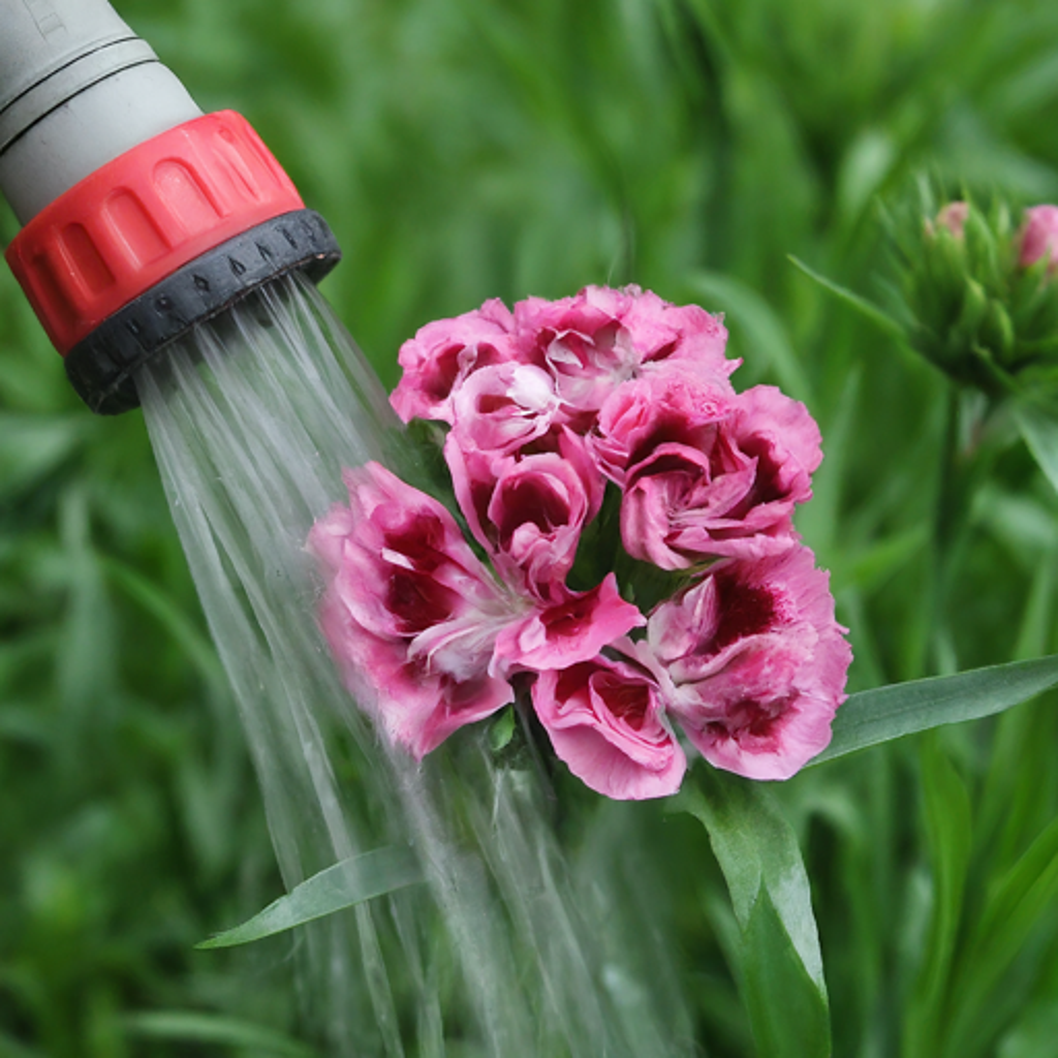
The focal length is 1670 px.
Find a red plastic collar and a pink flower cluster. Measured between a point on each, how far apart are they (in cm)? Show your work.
Red plastic collar: pixel (145, 222), depth ≈ 23.1 cm
Pink flower cluster: pixel (534, 523), depth ≈ 21.8 cm
Offset across the image ≈ 6.8 cm
Depth offset = 23.1 − 21.8 = 1.3 cm
Straight-line distance = √(offset across the image² + depth offset²) = √(6.8² + 1.3²) = 6.9 cm
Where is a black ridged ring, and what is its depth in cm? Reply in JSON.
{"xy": [195, 302], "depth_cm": 23.0}
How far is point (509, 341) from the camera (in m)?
0.241
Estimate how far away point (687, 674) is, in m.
0.223
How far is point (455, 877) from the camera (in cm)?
24.2
